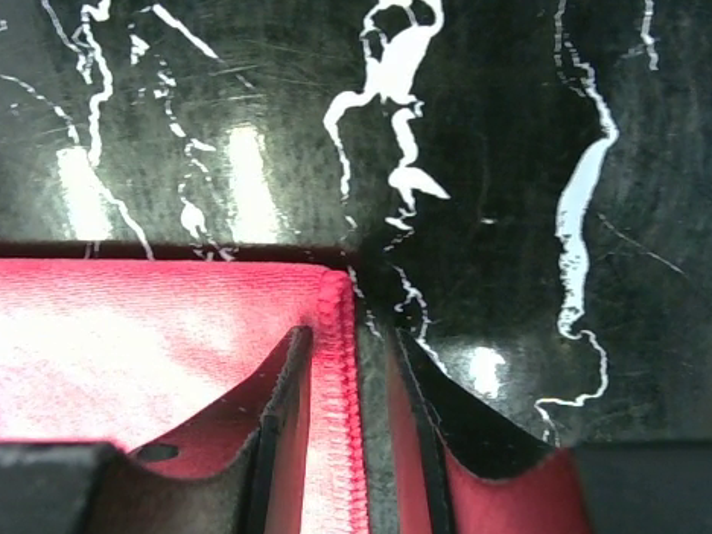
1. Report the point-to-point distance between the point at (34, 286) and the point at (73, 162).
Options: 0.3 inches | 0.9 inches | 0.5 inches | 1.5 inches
1.5 inches
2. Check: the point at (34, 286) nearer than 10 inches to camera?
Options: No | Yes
Yes
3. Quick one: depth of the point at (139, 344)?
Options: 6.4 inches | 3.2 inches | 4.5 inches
6.4 inches
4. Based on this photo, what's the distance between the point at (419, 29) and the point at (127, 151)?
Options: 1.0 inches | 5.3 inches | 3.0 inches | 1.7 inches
3.0 inches
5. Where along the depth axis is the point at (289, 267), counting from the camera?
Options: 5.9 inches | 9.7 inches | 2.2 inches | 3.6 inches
5.9 inches
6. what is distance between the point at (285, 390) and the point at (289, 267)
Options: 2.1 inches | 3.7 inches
2.1 inches
